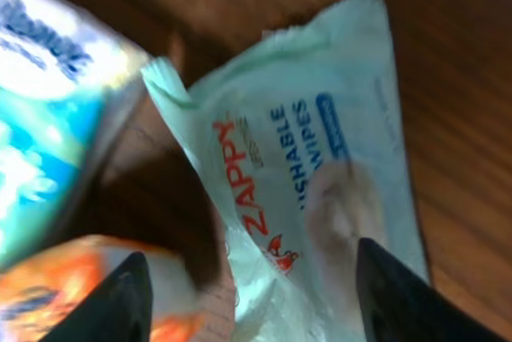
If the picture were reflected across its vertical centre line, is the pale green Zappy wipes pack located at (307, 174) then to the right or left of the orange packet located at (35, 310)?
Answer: Left
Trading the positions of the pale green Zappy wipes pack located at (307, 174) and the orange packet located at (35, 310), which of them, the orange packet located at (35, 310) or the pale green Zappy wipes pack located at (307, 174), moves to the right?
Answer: The orange packet
